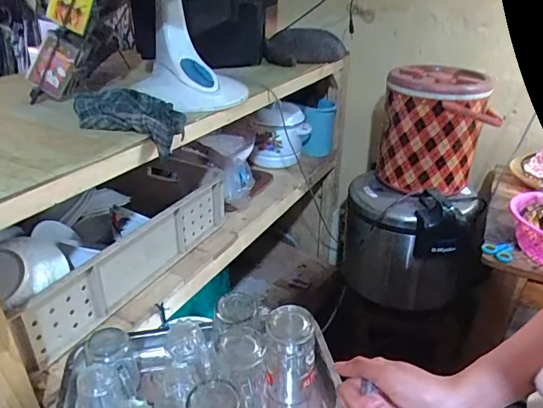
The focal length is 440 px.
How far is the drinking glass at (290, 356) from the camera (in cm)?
62.0
